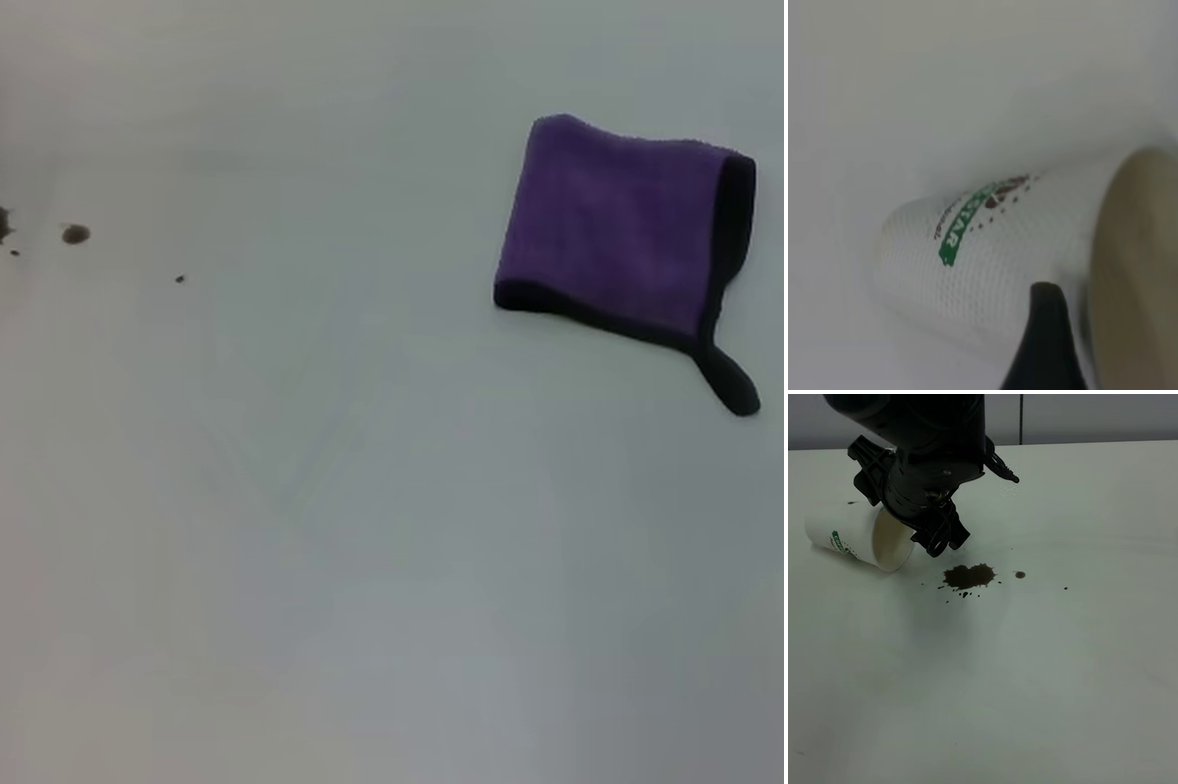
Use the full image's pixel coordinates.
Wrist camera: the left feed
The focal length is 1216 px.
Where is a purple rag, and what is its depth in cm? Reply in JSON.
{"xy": [618, 231], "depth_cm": 58.6}
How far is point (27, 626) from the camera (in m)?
0.499
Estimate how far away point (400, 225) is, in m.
0.613
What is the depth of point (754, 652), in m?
0.496
